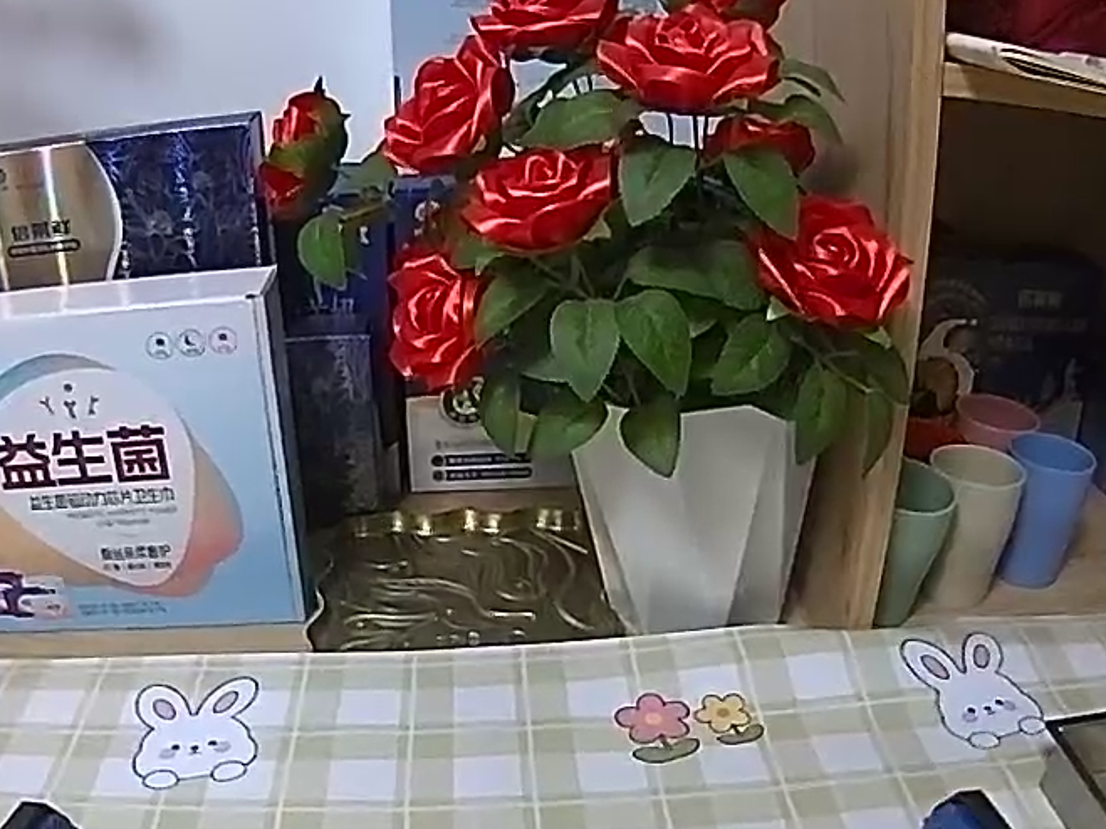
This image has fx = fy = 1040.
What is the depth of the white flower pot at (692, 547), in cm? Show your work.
Real span ≈ 12.9 cm
Edges: (589, 523), (801, 517)
Span in the image = sqrt((801 - 589)^2 + (523 - 517)^2) = 212 px
Depth = focal length * real span / span in the image = 1040 * 12.9 / 212 = 63.3 cm
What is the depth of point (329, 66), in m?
0.79
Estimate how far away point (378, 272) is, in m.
0.72
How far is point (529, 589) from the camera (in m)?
0.73
